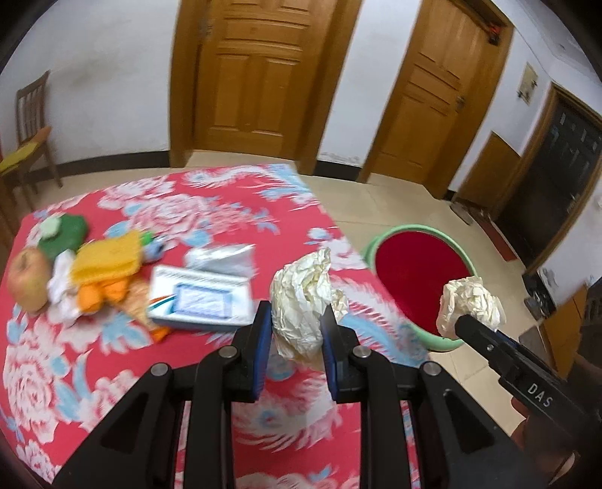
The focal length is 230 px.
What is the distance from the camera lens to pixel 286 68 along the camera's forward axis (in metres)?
1.156

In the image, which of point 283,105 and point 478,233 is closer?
point 283,105

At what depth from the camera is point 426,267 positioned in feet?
1.485

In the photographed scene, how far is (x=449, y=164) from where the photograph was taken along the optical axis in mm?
1665

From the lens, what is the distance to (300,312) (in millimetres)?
100

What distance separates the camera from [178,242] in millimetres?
251

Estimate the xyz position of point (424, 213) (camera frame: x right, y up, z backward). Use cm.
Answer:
(99.4, 28.2, -161.8)

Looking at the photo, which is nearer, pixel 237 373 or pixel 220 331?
pixel 237 373

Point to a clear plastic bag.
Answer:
[222, 258]

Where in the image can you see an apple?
(28, 280)

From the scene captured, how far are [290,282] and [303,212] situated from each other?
9.60 inches

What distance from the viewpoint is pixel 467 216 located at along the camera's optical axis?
5.891ft

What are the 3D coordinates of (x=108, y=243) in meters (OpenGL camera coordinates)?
(-0.194, 0.005, -0.179)

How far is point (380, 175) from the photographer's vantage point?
1861 millimetres

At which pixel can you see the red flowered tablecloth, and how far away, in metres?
(113, 357), 0.144 metres

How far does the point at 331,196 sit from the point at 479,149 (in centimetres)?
155.7

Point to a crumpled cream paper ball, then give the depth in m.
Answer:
(305,301), 0.101 m

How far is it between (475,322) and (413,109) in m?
1.895

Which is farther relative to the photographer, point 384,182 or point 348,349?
point 384,182

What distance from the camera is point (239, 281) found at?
209mm

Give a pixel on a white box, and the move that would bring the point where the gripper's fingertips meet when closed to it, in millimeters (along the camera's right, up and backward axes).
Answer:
(201, 301), offset (-79, -9, -46)

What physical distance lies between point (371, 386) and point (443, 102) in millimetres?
2164

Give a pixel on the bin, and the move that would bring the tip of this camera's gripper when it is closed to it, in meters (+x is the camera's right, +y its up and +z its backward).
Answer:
(418, 278), offset (0.277, -0.034, -0.350)
